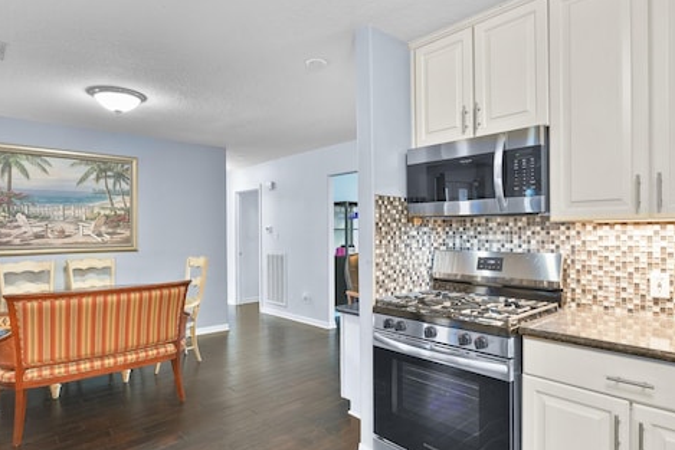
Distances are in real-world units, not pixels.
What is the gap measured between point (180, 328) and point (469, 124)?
262 centimetres

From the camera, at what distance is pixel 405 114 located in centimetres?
247

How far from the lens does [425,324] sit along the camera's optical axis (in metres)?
1.97

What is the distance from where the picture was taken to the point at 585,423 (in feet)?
5.07

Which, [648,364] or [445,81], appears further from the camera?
[445,81]

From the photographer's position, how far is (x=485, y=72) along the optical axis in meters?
2.17

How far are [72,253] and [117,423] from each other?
7.74 ft

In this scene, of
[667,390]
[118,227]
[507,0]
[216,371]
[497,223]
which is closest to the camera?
[667,390]

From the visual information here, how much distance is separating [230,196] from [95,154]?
3.17 metres

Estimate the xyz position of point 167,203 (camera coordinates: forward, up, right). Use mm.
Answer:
(5209, 266, -2113)

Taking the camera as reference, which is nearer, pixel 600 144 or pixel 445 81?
pixel 600 144

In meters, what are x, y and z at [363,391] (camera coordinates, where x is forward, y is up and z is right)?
(2.32, -0.93, 0.15)

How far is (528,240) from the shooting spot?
7.67 ft

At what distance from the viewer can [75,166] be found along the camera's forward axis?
14.9 feet

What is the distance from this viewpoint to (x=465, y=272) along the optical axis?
252 centimetres

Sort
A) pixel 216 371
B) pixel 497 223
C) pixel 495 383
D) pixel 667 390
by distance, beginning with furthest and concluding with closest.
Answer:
1. pixel 216 371
2. pixel 497 223
3. pixel 495 383
4. pixel 667 390

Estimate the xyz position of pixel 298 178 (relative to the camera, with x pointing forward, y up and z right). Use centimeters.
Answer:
(616, 67, -57)

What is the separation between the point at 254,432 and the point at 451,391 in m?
1.48

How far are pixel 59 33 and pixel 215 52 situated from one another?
33.6 inches

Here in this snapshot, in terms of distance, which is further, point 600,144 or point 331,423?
point 331,423

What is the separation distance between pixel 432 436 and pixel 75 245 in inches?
167

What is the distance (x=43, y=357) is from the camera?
267cm

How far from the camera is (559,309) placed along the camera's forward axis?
2.12m
